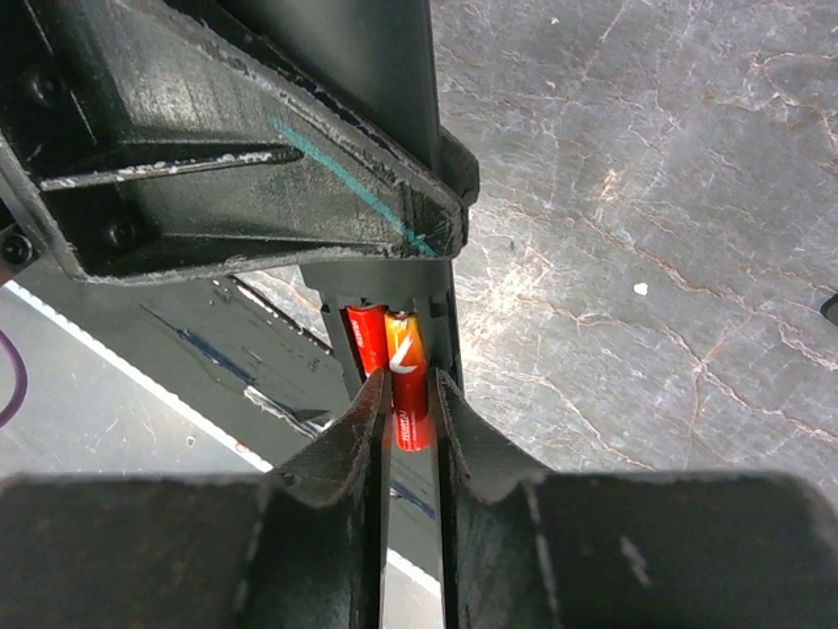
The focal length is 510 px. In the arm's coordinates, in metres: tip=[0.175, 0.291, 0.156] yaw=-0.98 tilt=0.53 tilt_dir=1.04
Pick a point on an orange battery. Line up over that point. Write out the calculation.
Orange battery: pixel (409, 367)
Where the gripper would land: (408, 378)
Offset right in the image ~ 0.003 m
Offset up in the image ~ 0.008 m
Image right, in the arm's axes = (cos(yaw), sin(yaw)) = (cos(-0.98), sin(-0.98)) = (0.557, -0.830)
Image up, in the arm's axes = (-sin(yaw), cos(yaw)) = (0.830, 0.557)
Move = offset right * image right + offset up * image up = 0.003 * (0.557, -0.830) + 0.008 * (0.830, 0.557) = (0.008, 0.002) m
Target = tip + move = (0.175, 0.291) + (0.008, 0.002) = (0.183, 0.293) m
Distance to move = sqrt(0.008**2 + 0.002**2) = 0.008 m
Lined up before the move (within 0.02 m)? 0.008 < 0.02, so yes
